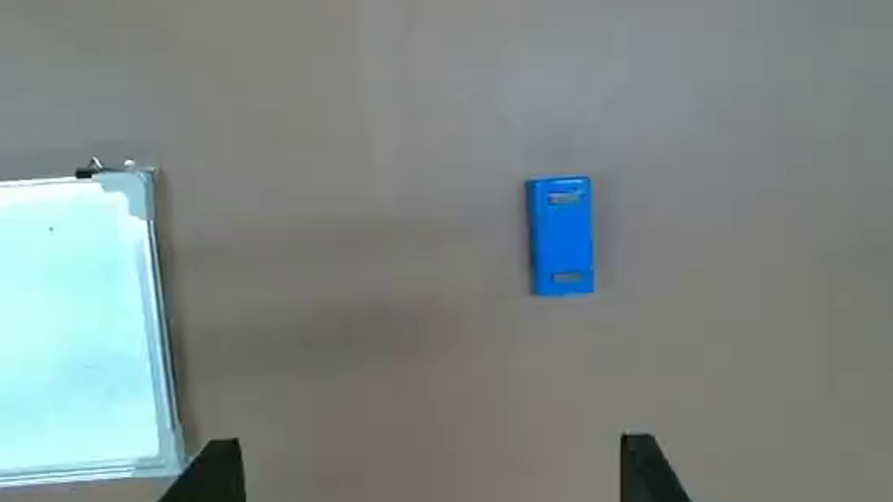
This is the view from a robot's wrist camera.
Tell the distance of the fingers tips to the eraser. Roughly 43.5 cm.
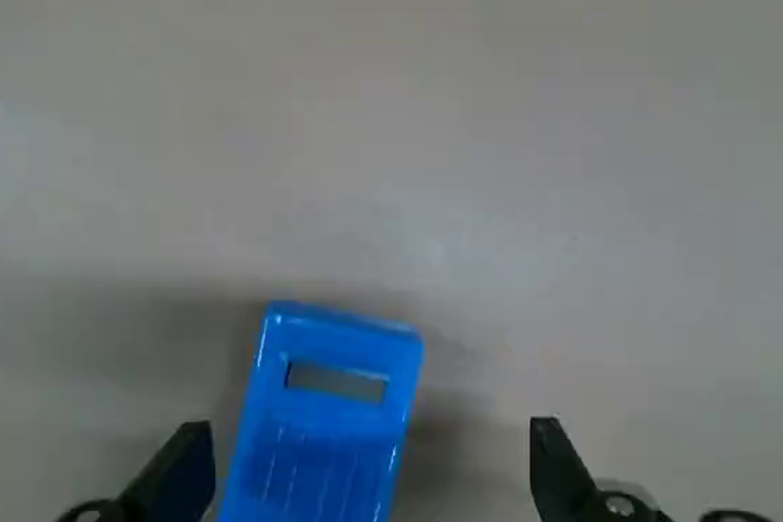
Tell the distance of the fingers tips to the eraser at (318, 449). Roughly 2.0 cm.
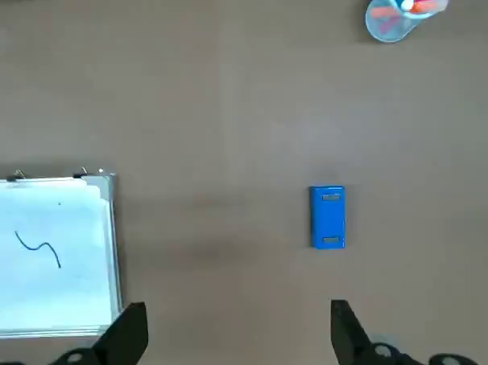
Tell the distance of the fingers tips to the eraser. Roughly 39.2 cm.
